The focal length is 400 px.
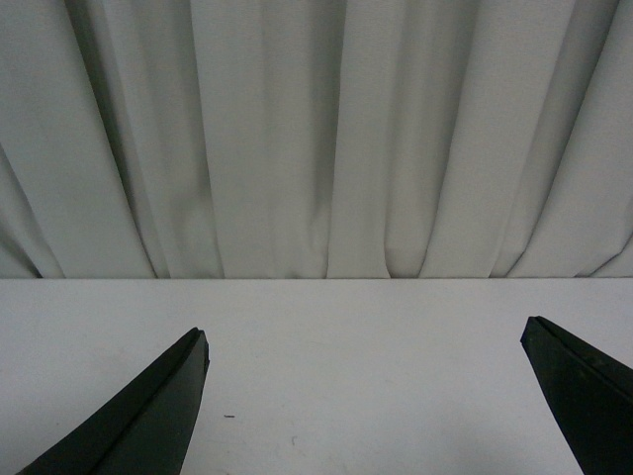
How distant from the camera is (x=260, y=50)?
15.45 inches

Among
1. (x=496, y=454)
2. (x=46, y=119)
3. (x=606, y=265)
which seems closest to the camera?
(x=496, y=454)

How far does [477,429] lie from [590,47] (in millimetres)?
399

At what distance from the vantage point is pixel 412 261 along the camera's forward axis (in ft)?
1.854

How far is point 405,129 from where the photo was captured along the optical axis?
446 mm

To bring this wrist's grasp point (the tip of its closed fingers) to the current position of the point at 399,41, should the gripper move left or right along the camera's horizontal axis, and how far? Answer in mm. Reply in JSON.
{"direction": "right", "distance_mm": 73}

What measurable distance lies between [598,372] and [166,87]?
1.494 feet

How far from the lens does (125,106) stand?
43.3 centimetres

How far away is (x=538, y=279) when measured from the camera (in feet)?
1.906

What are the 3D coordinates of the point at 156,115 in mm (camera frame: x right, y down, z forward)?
(-178, -141, 435)

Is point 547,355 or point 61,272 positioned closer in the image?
point 547,355

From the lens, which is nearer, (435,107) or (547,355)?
(547,355)

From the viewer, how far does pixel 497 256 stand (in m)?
0.546

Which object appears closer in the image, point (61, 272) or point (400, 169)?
point (400, 169)

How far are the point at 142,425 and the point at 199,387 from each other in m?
0.023

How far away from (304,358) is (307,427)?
0.089 m

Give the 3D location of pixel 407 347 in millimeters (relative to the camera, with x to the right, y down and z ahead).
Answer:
(108, 125, 465)

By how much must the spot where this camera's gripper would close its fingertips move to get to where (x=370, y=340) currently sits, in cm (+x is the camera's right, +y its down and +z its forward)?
(5.7, 9.6, 37.4)

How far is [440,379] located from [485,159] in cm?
25.0

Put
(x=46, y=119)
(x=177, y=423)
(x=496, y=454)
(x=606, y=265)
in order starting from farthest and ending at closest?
1. (x=606, y=265)
2. (x=46, y=119)
3. (x=496, y=454)
4. (x=177, y=423)

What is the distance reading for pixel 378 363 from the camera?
44.4cm

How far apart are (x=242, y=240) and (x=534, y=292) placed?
414 mm

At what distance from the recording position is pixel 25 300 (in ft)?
1.784

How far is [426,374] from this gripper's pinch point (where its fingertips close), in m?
0.369

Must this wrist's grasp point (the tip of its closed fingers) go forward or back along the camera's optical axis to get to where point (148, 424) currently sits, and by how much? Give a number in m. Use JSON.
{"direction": "back", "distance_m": 0.024}

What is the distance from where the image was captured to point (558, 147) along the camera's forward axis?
1.508ft

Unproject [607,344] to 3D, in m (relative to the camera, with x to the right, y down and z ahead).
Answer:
(0.348, 0.123, 0.466)
